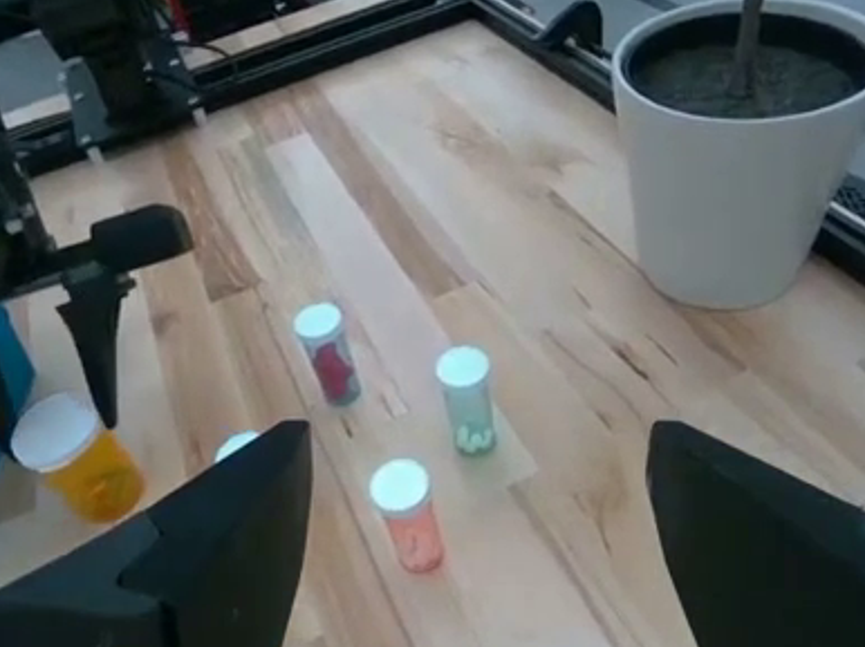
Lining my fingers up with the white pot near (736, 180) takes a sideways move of fifteen centimetres to the right.
